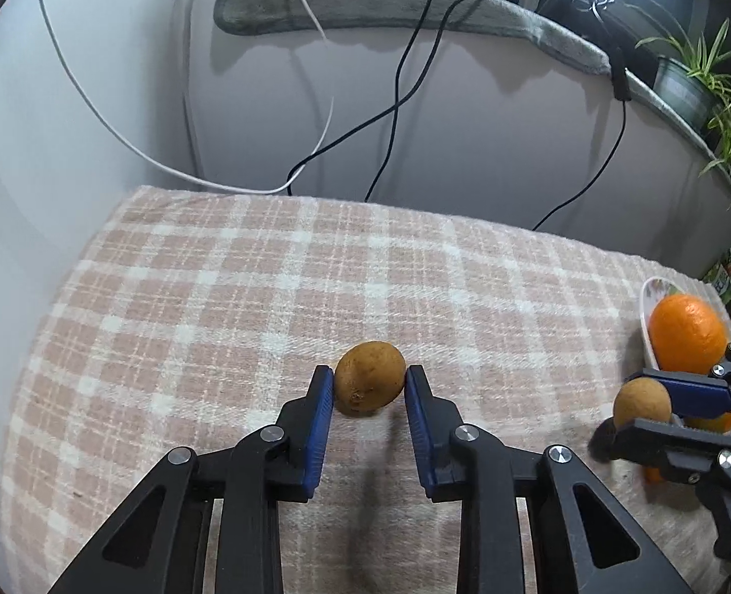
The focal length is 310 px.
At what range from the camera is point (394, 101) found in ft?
0.945

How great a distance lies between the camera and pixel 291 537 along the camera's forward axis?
90 millimetres

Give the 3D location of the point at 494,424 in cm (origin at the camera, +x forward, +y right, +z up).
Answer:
(13.1, 6.2, -6.1)

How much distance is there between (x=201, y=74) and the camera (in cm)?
24.2

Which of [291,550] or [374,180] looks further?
[374,180]

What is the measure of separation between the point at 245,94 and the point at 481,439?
365mm

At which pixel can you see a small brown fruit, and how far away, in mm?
[371, 386], 113 mm

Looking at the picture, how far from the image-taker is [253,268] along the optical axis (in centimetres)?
16.9

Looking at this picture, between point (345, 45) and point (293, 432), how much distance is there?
328 mm

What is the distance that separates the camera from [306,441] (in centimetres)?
7.7

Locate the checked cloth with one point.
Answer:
[254,282]

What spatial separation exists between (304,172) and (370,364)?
0.312m

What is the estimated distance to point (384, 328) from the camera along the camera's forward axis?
156 millimetres

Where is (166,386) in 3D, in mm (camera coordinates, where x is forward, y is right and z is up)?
(119, -92, -42)

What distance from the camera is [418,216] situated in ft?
0.708

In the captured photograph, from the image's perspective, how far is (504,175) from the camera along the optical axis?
0.353m

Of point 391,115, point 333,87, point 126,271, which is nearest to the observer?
point 126,271

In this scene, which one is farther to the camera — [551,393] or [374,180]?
[374,180]

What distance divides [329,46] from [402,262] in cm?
24.2
